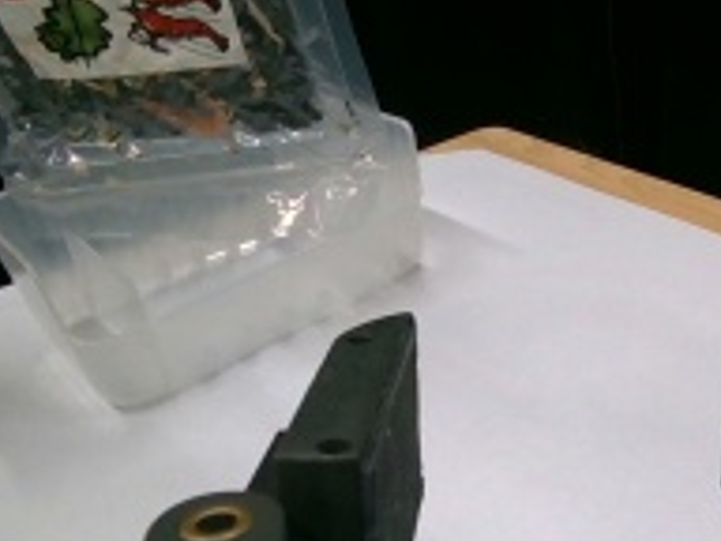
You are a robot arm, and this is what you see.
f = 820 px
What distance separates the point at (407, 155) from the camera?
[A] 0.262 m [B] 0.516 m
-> [B]
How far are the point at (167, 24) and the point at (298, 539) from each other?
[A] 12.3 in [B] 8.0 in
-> [A]
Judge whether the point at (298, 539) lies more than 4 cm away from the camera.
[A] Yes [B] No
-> [A]
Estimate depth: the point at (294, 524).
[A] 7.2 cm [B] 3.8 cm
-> [A]
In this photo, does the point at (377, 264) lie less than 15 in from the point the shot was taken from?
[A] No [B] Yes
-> [A]
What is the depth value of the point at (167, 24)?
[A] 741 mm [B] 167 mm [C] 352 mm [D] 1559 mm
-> [C]
